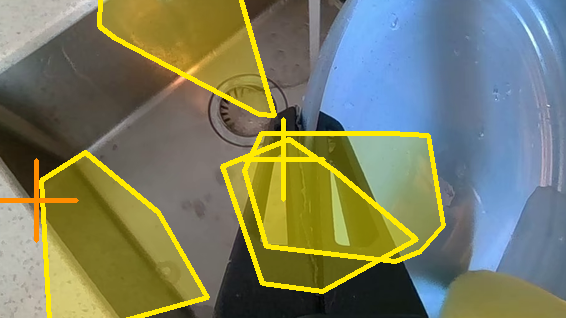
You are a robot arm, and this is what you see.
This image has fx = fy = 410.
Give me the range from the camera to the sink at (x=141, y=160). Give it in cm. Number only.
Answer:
56.8
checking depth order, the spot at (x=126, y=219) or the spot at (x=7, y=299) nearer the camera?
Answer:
spot at (x=7, y=299)
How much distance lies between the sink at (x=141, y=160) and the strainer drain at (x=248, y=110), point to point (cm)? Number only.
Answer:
17.0
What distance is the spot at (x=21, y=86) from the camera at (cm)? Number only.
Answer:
40.6
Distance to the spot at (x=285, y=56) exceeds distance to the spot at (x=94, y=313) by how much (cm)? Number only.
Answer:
32.5
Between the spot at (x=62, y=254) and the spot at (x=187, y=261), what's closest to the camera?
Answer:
spot at (x=62, y=254)
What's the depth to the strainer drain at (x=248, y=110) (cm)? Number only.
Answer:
60.1
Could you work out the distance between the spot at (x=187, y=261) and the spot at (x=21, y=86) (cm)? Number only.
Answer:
28.5
